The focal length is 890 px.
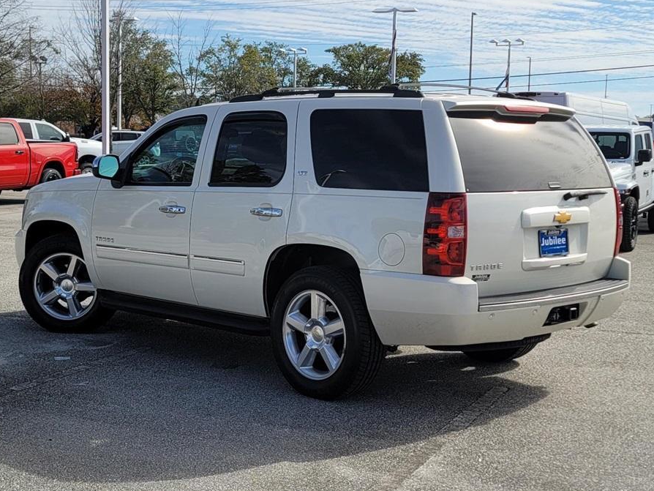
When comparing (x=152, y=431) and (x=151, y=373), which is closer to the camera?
(x=152, y=431)

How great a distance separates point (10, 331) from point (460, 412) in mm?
3955

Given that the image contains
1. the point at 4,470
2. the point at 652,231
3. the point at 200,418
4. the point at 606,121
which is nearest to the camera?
the point at 4,470

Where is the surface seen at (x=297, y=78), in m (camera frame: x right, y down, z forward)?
(-2.40, -13.54, 71.83)

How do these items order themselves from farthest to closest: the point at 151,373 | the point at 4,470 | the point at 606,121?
the point at 606,121
the point at 151,373
the point at 4,470

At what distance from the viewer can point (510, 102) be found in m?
5.61

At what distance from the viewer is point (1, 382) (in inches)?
230

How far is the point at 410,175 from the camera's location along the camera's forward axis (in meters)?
5.21

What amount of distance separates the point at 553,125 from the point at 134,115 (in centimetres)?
4798

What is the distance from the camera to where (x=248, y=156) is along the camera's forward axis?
6.08m

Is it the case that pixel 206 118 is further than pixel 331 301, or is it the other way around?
pixel 206 118

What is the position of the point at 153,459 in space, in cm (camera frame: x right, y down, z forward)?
(-88, 108, 452)

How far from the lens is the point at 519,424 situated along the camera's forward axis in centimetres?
516

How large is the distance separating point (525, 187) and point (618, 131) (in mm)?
10194

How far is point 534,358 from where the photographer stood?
22.1 feet

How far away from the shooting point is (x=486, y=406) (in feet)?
18.1

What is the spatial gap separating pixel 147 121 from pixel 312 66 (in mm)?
27593

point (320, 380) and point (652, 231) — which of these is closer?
point (320, 380)

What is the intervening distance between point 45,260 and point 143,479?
3.53 metres

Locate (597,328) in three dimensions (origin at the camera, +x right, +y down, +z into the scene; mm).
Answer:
(2377, 733, 7845)

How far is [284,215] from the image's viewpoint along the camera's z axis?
5.68 meters

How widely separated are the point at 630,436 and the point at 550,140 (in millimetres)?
1926

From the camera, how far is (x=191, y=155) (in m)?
6.47
